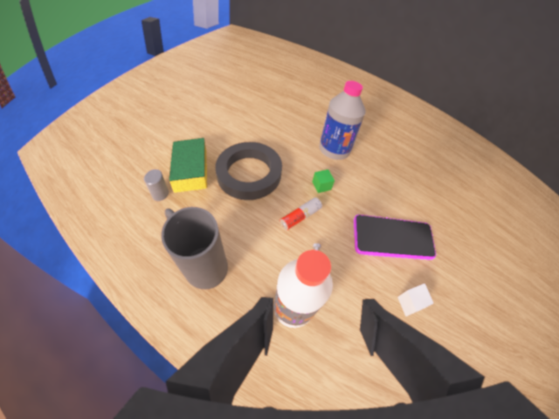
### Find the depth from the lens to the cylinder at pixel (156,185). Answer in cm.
41.3 centimetres.

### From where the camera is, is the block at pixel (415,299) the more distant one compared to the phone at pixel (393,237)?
no

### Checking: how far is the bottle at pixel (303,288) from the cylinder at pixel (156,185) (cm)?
29.5 centimetres or so.

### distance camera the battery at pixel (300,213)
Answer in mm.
427 millimetres or so.

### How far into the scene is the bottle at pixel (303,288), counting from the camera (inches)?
The depth is 9.6 inches.

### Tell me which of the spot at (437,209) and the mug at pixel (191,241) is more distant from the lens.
Probably the spot at (437,209).

